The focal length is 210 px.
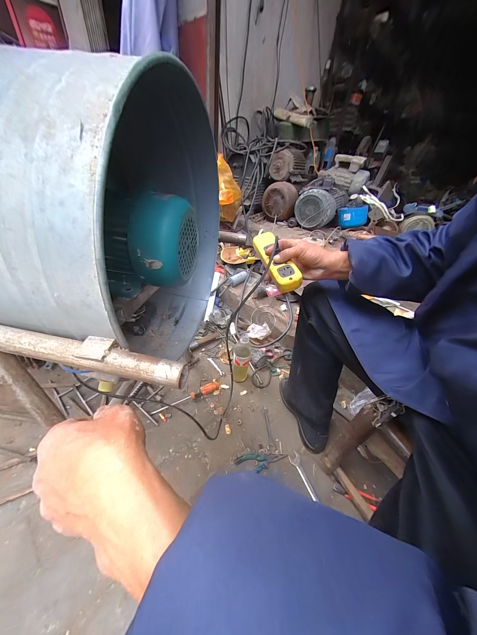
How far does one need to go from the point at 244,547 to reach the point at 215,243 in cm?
51.1

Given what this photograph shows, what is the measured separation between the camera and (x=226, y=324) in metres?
1.087

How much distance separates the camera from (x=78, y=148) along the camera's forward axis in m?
0.151

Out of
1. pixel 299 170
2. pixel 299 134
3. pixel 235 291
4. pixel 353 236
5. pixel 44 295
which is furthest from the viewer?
pixel 299 134

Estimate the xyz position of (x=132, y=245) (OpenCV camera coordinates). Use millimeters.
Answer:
(-143, -97, 287)

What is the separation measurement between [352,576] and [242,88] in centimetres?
205.7

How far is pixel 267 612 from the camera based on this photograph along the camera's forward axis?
0.089 metres

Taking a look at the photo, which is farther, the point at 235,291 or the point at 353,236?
the point at 353,236

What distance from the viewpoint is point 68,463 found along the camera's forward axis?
154 mm

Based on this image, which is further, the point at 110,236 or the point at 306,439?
the point at 306,439

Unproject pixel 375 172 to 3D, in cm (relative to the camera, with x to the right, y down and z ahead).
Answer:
(134.2, -141.7, 208.4)

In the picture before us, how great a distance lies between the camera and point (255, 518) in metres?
0.118

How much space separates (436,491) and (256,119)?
8.041ft

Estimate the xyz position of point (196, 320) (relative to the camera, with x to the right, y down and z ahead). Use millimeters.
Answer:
(-98, 6, 499)

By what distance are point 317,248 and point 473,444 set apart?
37.0cm

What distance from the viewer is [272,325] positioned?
101.5 cm

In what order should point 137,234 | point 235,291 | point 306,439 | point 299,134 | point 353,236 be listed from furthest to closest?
point 299,134, point 353,236, point 235,291, point 306,439, point 137,234

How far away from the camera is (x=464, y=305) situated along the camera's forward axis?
0.260 meters

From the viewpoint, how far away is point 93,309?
18.7 cm

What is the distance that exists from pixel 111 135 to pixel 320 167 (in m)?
2.284

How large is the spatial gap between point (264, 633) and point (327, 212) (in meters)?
1.659

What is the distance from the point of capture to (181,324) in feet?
1.584

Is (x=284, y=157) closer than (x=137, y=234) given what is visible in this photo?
No
